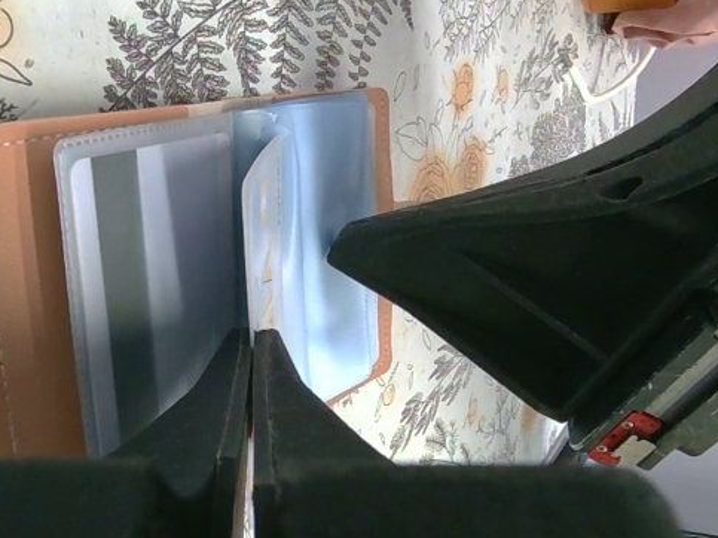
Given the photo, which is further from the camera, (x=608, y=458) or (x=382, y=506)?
(x=608, y=458)

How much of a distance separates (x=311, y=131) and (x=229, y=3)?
4.1 cm

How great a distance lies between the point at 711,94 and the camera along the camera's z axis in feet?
0.56

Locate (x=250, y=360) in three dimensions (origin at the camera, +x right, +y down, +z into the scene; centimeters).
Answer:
(-2.1, 1.7, 12.0)

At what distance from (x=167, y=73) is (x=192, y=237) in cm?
4.1

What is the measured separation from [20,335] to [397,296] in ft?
0.38

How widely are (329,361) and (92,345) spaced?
10.2 cm

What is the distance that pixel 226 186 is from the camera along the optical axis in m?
0.14

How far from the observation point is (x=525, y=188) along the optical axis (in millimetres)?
180

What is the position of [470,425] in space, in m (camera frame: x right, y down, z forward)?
(0.057, 0.082, 0.348)

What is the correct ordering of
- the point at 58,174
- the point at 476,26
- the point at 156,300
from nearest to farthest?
the point at 58,174
the point at 156,300
the point at 476,26

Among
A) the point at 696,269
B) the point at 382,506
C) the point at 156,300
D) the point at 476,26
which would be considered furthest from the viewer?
the point at 476,26

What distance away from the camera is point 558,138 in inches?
15.84

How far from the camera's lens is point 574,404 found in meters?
0.18

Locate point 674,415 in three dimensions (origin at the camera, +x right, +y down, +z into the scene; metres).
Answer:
(0.076, 0.036, 0.170)

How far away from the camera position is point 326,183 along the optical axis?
7.41 inches

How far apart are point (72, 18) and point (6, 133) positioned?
3.8 cm

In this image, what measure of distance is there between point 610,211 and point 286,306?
84 millimetres

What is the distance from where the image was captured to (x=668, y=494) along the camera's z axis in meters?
0.75

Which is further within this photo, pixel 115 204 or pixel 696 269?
pixel 696 269

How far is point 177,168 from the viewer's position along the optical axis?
0.423ft

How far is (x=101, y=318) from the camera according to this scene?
0.11m

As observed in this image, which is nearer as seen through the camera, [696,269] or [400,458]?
[696,269]
